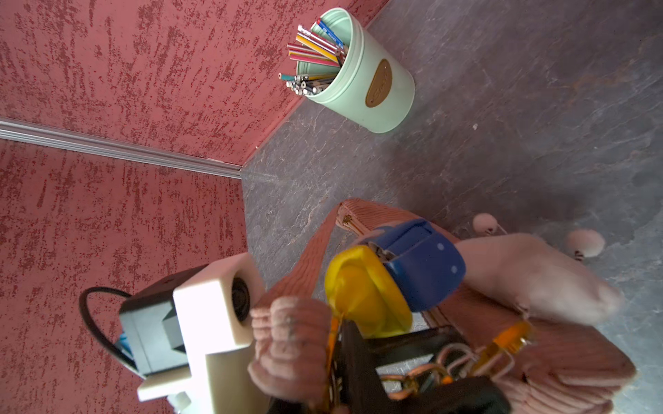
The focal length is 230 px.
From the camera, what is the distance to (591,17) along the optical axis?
238 mm

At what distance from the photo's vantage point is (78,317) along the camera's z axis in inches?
19.23

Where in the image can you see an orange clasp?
(510, 339)

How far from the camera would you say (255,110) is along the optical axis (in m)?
0.631

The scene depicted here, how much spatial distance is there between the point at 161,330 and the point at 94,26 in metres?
0.542

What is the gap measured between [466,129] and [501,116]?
0.039 metres

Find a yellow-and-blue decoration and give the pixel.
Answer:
[394,280]

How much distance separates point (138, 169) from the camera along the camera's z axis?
658 millimetres

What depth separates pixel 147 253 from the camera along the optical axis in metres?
0.605

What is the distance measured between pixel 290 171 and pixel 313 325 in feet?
1.758

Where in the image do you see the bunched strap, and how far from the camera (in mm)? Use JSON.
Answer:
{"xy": [290, 344], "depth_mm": 73}

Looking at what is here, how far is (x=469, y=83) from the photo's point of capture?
31.4 centimetres

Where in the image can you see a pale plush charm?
(537, 275)

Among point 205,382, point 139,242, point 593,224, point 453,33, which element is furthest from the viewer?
point 139,242

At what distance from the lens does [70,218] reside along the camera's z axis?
53.4 centimetres

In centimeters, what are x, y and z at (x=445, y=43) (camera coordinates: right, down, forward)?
(17.4, -21.7, 34.1)

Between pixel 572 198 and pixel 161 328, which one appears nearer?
pixel 161 328

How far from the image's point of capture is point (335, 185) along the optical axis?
18.86 inches

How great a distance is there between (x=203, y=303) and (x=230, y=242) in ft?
2.402

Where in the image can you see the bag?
(559, 369)

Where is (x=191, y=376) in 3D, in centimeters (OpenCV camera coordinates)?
(-5.1, 6.1, 8.8)

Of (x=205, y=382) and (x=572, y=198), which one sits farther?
(x=572, y=198)
